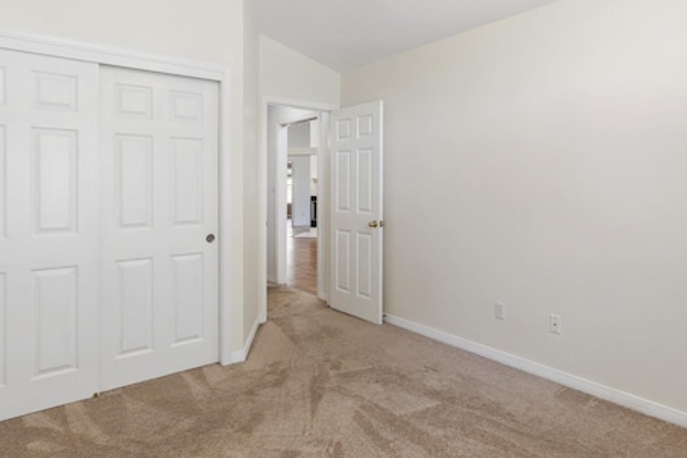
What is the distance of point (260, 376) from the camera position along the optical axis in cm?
316

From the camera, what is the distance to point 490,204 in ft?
11.2

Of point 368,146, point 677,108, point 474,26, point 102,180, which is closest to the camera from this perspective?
point 677,108

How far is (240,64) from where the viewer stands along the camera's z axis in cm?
324

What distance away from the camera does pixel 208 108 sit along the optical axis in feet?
10.5

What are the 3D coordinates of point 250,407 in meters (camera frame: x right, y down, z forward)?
(-0.53, 1.01, 2.74)

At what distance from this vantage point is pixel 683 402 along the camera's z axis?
2.48m

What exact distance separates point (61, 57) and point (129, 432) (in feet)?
6.85

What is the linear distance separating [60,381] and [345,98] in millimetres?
3341

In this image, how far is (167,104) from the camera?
120 inches

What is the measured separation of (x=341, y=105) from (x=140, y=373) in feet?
9.93

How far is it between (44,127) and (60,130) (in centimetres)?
7

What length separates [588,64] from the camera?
2.74 meters

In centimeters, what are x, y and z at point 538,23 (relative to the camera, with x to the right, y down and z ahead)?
(133, -139, 298)

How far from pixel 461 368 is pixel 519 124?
1.78 metres

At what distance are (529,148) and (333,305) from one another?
2.59 meters

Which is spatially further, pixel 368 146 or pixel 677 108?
pixel 368 146

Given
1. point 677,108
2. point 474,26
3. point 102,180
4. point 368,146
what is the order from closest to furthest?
point 677,108 < point 102,180 < point 474,26 < point 368,146

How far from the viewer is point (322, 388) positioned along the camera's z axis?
296cm

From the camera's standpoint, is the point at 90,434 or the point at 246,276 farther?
the point at 246,276

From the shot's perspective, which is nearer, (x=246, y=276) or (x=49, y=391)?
(x=49, y=391)

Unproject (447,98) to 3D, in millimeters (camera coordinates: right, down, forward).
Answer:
(852, -1070, 3648)

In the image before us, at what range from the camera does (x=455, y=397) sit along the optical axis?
9.29ft
